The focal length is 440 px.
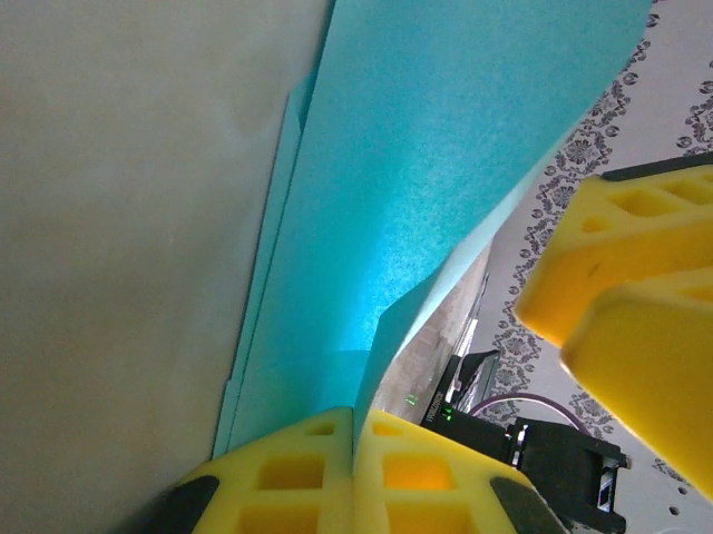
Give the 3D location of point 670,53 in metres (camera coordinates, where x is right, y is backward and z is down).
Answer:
(0.352, -0.476, -0.238)

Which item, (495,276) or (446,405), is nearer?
(446,405)

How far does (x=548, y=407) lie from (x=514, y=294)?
18.8 centimetres

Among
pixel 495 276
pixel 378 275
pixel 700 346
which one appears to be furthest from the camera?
pixel 495 276

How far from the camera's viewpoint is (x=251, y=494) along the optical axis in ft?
0.199

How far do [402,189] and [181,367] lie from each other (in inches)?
1.69

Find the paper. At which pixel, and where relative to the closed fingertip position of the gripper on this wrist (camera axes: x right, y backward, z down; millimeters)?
(445, 167), offset (15, 23, -51)

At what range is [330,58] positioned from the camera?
0.211 feet

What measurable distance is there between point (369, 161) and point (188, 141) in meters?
0.030

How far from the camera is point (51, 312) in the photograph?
0.038 m

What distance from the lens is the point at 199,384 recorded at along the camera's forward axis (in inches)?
2.43

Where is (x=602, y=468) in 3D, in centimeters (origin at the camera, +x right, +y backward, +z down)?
(19.6, -33.6, 15.4)

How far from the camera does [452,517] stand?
0.060m

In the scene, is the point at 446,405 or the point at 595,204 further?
the point at 446,405

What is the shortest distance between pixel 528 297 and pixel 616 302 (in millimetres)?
18

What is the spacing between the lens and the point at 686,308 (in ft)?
0.185

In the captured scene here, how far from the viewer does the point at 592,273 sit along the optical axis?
0.252ft

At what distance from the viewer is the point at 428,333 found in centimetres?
25.8
